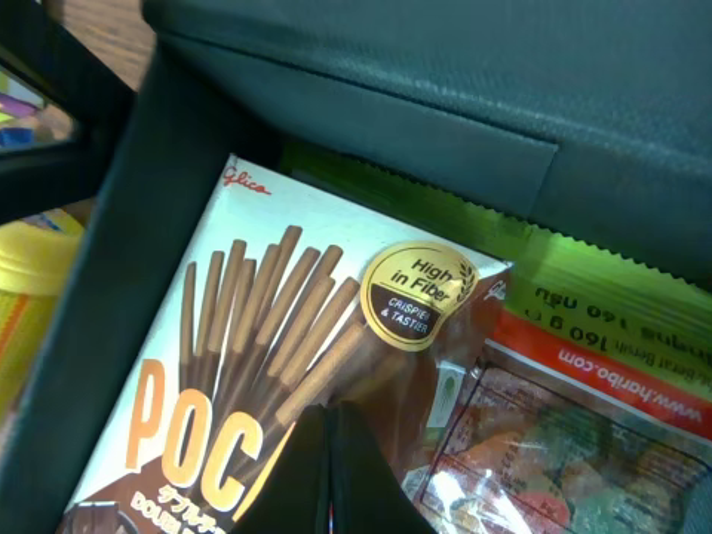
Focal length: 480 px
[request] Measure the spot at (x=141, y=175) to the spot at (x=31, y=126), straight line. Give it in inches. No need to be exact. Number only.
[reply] 6
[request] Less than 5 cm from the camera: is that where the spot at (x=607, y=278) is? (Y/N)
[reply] N
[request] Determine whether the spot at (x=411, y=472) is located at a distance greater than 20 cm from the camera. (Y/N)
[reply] N
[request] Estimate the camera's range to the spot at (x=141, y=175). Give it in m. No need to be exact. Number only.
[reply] 0.10
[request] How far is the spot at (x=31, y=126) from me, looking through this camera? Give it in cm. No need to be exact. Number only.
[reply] 20
